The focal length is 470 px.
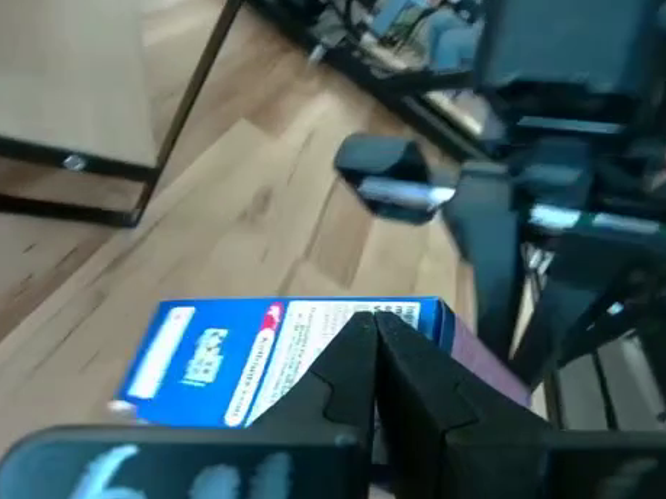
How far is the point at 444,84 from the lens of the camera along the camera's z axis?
1.701 ft

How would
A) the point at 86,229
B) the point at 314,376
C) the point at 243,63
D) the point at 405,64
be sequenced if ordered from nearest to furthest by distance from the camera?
the point at 314,376
the point at 86,229
the point at 243,63
the point at 405,64

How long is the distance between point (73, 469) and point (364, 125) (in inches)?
18.75

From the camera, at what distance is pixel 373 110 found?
1.709 ft

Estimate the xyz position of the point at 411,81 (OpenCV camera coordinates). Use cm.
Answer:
(8.8, -18.8, 52.8)

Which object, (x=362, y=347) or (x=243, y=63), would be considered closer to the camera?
(x=362, y=347)

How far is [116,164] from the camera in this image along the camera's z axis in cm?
21.3

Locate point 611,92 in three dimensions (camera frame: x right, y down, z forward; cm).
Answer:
(7.1, -4.0, 11.9)

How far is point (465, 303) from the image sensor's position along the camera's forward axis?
0.384 m

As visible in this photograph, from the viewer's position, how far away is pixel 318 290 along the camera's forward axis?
11.82 inches

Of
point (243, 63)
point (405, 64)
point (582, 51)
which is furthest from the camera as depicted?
point (405, 64)

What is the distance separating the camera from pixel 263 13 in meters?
0.511

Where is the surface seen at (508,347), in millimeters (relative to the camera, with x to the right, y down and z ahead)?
(61, 34, 162)

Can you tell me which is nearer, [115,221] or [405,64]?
[115,221]

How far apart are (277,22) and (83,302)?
0.409 meters

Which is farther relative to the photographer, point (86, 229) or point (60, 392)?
point (86, 229)

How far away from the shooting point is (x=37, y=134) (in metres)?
0.196

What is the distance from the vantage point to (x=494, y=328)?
0.164m

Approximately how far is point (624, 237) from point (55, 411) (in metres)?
0.213

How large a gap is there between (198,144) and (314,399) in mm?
287

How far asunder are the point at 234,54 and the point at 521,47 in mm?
350

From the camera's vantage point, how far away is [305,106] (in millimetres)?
441

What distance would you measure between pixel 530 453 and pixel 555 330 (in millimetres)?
135
